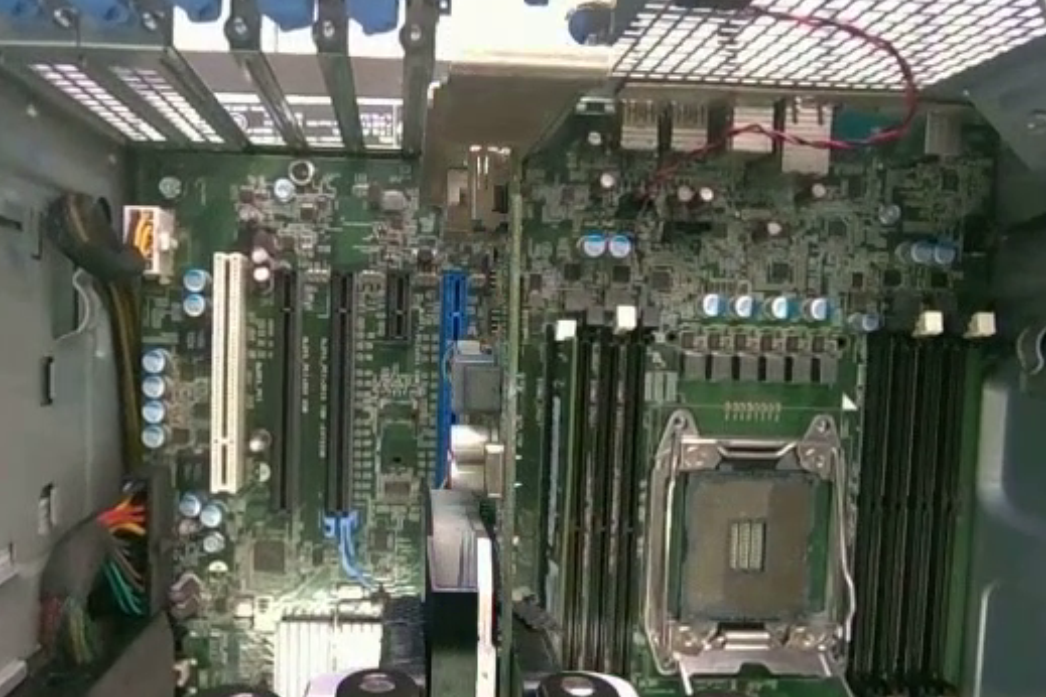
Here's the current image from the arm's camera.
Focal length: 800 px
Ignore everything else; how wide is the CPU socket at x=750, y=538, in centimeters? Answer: Edge to edge, the CPU socket at x=750, y=538 spans 7.8cm.
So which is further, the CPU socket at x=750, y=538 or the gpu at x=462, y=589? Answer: Of the CPU socket at x=750, y=538 and the gpu at x=462, y=589, the one sitting further away is the CPU socket.
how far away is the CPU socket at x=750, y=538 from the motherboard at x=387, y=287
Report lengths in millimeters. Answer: The distance separating the motherboard at x=387, y=287 and the CPU socket at x=750, y=538 is roughly 169mm.
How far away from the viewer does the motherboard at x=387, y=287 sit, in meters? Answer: The z-distance from the camera to the motherboard at x=387, y=287 is 0.295m.
